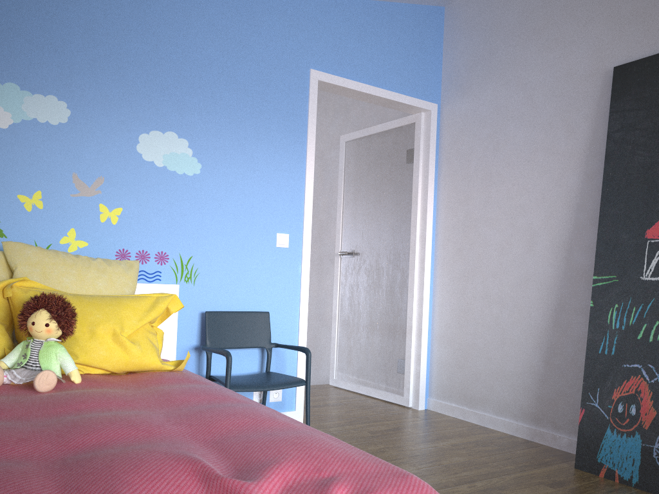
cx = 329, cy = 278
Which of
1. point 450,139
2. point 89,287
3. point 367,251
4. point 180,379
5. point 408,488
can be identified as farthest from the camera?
point 367,251

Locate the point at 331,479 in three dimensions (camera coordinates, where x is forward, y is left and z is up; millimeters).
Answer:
(1175, -3, -415)

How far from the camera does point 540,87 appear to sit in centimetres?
331

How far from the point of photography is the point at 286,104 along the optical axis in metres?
3.34

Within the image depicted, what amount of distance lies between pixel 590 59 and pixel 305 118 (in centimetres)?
160

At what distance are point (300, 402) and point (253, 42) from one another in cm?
210

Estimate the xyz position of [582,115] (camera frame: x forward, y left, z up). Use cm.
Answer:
(307, -136, 88)

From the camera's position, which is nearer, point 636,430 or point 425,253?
point 636,430

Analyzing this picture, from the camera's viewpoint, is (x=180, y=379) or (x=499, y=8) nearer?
(x=180, y=379)

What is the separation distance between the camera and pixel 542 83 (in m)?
3.29

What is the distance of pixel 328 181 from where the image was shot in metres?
5.19

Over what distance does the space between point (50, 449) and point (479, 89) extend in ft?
10.9

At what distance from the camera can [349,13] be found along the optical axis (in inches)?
140

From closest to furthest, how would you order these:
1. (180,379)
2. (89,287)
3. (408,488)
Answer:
(408,488)
(180,379)
(89,287)

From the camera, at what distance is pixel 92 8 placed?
2.76 meters

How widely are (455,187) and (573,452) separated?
5.89 ft

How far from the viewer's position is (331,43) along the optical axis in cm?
350

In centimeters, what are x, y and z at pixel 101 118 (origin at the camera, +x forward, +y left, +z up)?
(278, 111, 78)

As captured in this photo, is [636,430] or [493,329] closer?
[636,430]

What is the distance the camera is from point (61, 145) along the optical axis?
8.83 ft

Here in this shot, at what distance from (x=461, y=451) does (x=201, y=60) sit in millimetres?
2492

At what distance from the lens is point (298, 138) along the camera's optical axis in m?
3.39

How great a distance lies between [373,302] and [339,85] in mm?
1615
